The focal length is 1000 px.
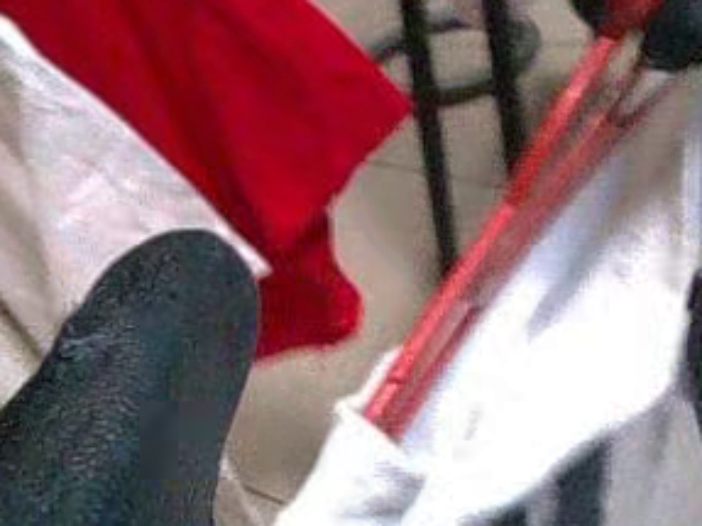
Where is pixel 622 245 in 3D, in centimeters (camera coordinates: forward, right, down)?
(25.3, 7.0, -0.4)

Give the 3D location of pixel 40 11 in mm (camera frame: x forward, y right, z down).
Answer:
(497, -156, -127)

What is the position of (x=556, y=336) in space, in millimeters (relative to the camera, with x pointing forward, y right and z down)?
(247, 51, 18)

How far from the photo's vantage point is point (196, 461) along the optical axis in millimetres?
80

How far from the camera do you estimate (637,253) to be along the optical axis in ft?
0.820

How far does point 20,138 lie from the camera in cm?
45.3

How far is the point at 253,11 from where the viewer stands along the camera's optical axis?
491 millimetres

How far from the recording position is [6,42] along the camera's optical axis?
0.422 meters

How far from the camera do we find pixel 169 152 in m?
0.528

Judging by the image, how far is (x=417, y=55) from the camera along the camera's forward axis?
97.2 cm

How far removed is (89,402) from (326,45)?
18.09 inches

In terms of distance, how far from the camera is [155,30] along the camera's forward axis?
49.3 cm

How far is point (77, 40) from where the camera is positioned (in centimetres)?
50.2
